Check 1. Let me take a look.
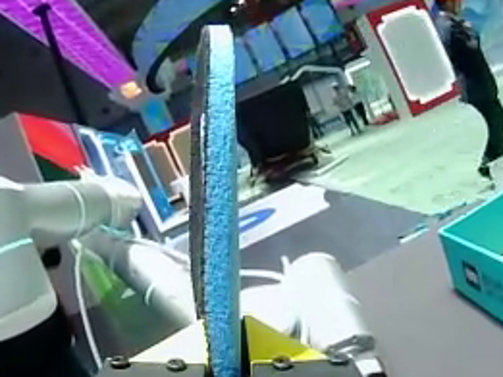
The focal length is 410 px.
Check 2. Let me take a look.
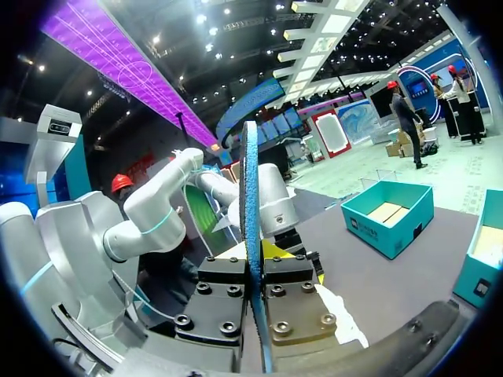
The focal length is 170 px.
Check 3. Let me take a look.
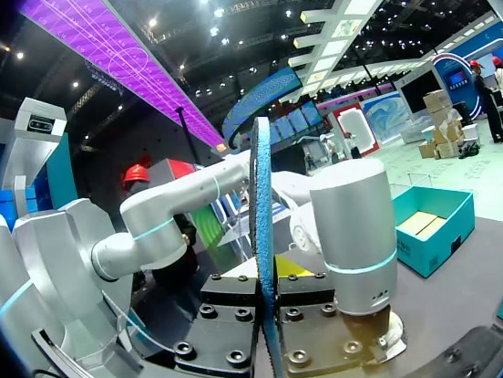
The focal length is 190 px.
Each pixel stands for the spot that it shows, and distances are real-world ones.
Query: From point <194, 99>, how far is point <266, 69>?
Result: The segment joining point <194, 99> and point <266, 69> has a length of 3.32 m.
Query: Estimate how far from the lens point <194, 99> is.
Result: As far as I can tell, point <194, 99> is 7.44 m from the camera.
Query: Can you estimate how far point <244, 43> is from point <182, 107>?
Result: Going straight from point <182, 107> to point <244, 43> covers 3.70 m.
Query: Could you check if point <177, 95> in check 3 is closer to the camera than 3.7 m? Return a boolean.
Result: False
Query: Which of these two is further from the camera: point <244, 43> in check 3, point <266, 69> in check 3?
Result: Between point <266, 69> in check 3 and point <244, 43> in check 3, the one that lies farther from the camera is point <266, 69> in check 3.
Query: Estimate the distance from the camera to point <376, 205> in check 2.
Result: The camera's distance to point <376, 205> in check 2 comes out to 0.73 m.
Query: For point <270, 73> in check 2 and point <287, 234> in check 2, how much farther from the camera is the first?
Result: From the viewpoint, point <270, 73> in check 2 is farther than point <287, 234> in check 2 by approximately 6.58 m.
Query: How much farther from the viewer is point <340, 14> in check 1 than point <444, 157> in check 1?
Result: The additional distance from the camera to point <340, 14> in check 1, beyond point <444, 157> in check 1, is 3.43 m.
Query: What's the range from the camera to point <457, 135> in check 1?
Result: The camera sees point <457, 135> in check 1 at a depth of 5.22 m.
